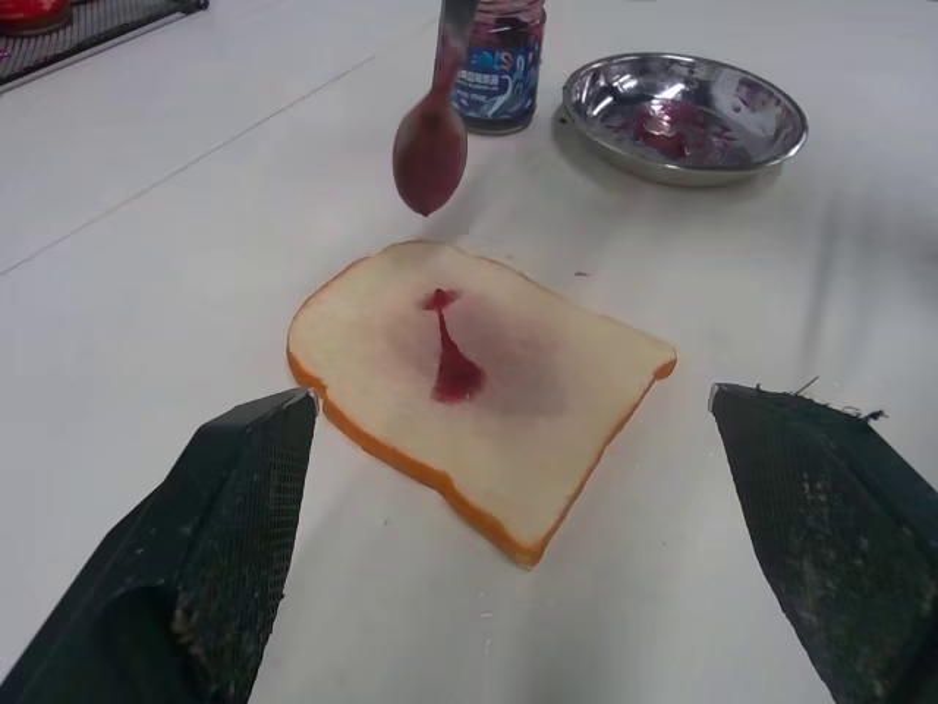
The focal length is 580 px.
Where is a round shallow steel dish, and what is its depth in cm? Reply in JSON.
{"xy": [683, 115], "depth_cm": 36.9}
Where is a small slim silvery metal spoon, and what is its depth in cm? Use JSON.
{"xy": [434, 143], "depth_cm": 20.2}
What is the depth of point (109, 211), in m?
0.294
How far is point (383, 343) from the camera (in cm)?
22.7
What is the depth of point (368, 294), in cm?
24.5
